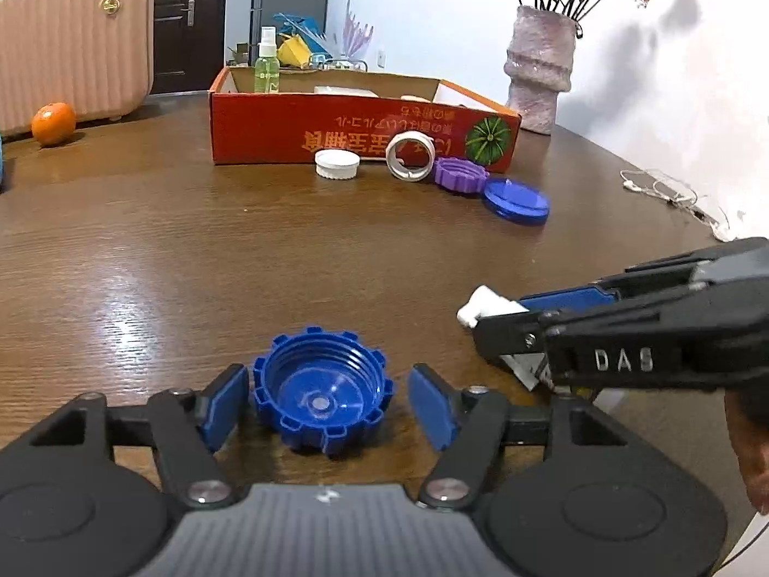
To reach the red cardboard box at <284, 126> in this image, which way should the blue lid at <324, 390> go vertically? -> up
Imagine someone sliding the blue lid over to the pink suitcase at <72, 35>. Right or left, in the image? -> left
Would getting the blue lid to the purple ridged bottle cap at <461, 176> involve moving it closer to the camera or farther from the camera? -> farther
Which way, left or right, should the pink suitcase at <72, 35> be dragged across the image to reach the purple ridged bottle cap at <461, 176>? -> right
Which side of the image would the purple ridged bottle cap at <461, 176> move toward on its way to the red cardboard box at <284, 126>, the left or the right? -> left
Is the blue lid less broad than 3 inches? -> Yes
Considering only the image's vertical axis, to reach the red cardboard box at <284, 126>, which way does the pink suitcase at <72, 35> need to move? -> down
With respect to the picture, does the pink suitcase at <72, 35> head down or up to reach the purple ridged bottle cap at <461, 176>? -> down
